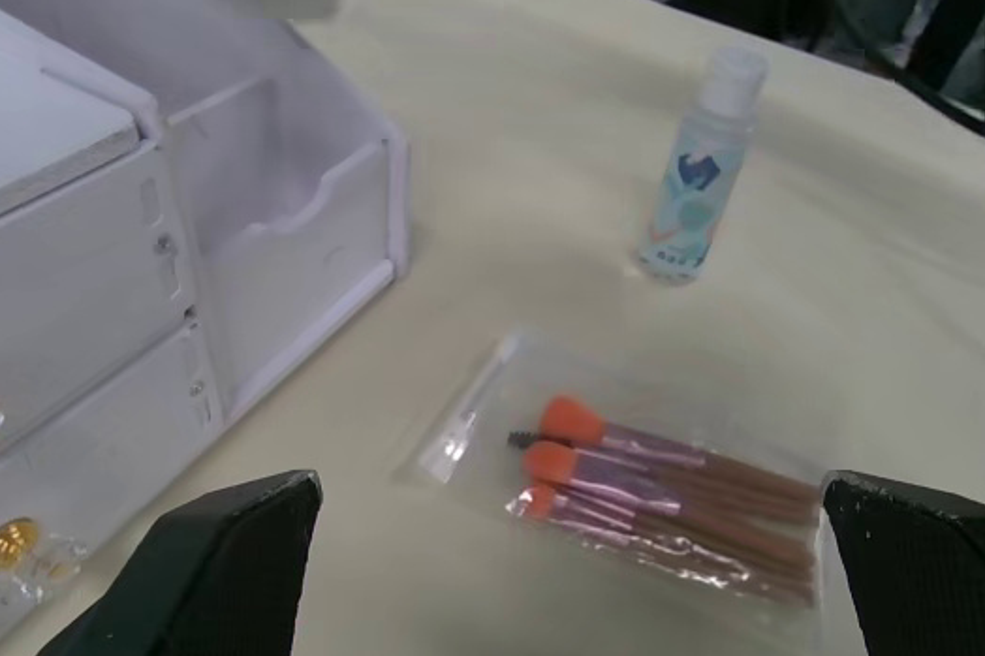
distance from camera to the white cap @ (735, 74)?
29.7 cm.
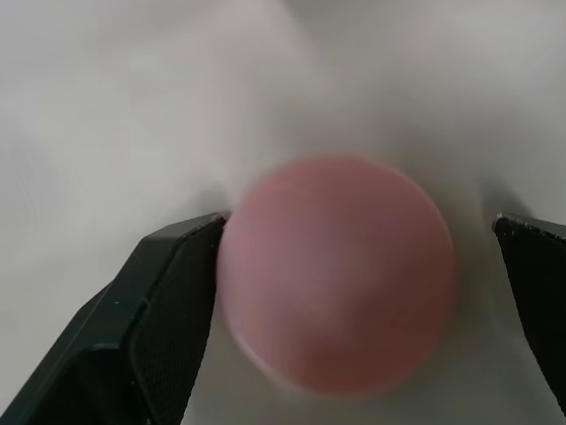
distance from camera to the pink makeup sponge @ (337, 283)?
8.2 cm.
